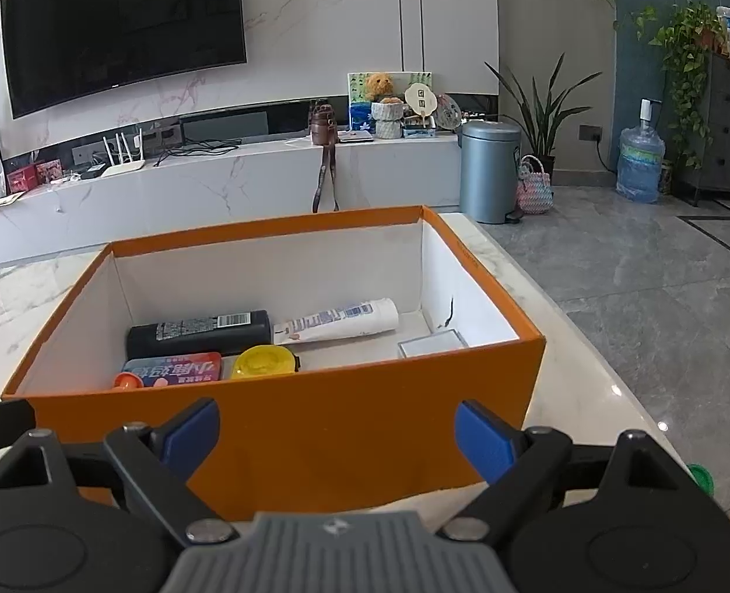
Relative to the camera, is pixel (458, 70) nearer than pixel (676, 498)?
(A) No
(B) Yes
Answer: (A)
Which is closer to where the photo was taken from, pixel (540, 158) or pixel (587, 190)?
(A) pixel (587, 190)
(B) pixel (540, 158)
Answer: (B)
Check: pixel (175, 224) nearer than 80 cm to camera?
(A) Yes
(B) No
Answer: (B)
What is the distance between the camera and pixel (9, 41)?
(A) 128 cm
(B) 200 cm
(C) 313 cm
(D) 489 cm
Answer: (A)
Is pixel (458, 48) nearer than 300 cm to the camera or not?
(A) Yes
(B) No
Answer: (A)
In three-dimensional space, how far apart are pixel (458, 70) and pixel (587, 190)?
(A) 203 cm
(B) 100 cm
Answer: (B)
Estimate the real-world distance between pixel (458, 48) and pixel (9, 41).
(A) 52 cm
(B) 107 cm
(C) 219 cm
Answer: (C)
